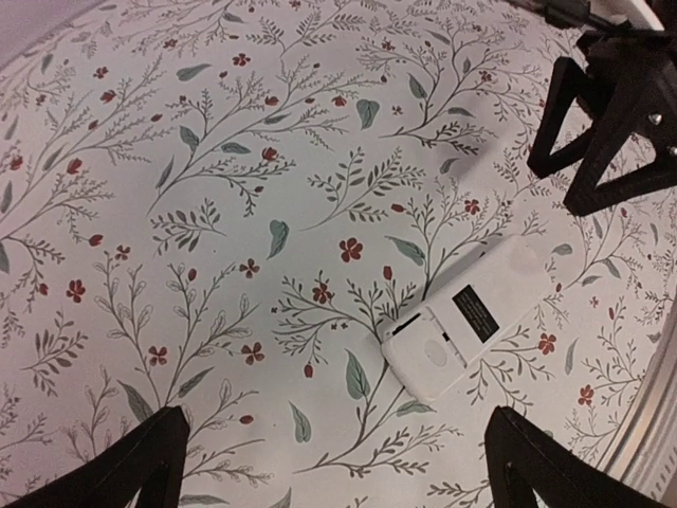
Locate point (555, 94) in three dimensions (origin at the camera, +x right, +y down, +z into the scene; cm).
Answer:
(13.8, -9.6, 18.3)

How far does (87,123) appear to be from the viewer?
0.250m

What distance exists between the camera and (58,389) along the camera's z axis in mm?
183

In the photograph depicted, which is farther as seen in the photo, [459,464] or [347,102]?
[347,102]

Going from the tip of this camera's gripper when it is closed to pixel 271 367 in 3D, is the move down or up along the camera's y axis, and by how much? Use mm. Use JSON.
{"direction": "down", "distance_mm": 21}

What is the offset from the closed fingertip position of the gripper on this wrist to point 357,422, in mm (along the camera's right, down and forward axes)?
(13, 56, 114)

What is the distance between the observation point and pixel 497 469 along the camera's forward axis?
0.272ft

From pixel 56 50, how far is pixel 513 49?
0.529 metres

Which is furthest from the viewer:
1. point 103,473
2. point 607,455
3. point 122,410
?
point 607,455

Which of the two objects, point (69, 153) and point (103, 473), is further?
point (69, 153)

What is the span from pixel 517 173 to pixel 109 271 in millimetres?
334

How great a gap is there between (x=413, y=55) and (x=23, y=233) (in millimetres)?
385

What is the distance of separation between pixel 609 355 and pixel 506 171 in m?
0.188

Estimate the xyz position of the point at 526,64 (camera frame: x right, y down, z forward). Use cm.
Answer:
(22.4, -21.6, 34.4)

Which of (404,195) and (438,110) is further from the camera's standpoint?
(438,110)

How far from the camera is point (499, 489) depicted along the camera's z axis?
7.9 centimetres

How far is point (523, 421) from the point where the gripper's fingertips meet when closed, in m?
0.052

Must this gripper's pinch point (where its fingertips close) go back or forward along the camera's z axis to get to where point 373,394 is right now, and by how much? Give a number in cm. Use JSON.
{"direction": "forward", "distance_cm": 12.1}

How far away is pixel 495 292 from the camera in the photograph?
22.6 centimetres

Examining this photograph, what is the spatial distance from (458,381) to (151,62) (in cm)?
37.0

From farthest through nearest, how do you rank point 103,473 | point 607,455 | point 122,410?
point 607,455, point 122,410, point 103,473

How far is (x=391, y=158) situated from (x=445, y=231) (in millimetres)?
70

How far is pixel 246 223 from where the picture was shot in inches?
9.41

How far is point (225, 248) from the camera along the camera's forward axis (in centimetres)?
23.2

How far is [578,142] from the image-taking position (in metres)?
0.196

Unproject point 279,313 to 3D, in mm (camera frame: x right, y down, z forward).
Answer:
(-35, 41, 223)

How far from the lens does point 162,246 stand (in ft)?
0.742
